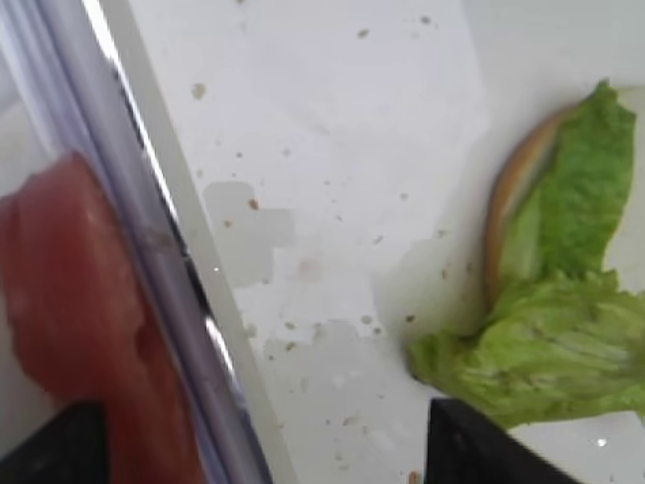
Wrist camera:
Query: How far in front of the tool tip does the cream tray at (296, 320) sit along the tool axis, ignoring sideways offset?
A) 47 mm
B) 77 mm
Result: B
Query: How far to the left or right of where the gripper is pointing is the red tomato slices?
A) 34 mm left
B) 34 mm right
Result: A
Query: Give the horizontal offset in the image from the fingertips to the cream tray. A rough figure will do.
Result: 9 mm right
Query: Estimate how much forward motion is left before the fingertips draw level with the red tomato slices. A rough figure will do.
Result: 7 mm
Query: How far is the red tomato slices displaced vertically from the end effector's aim, in the end effector frame? A rough figure will do.
Result: 18 mm up
